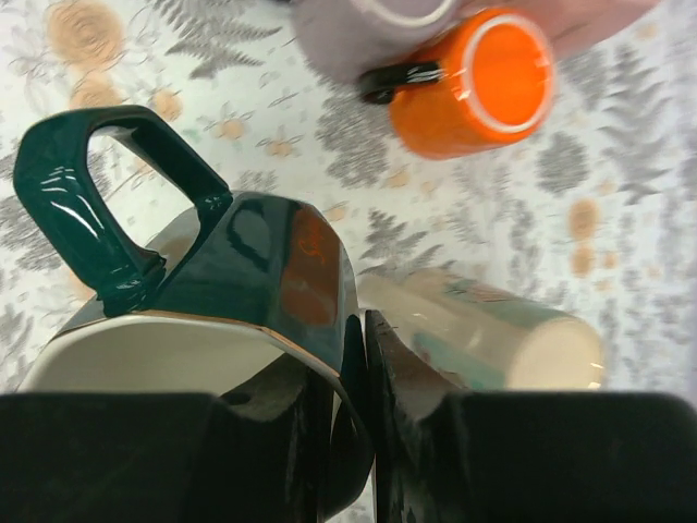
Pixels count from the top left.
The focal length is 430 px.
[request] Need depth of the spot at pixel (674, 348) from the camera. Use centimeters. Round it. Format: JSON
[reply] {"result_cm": 49}
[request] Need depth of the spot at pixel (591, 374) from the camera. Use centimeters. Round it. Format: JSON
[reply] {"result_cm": 25}
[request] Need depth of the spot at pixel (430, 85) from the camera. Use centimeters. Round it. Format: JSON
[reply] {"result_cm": 27}
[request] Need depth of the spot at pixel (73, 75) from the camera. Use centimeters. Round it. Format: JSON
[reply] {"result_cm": 26}
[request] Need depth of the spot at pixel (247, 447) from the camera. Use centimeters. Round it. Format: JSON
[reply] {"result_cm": 4}
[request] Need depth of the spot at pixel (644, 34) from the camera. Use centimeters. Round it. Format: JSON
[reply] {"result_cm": 41}
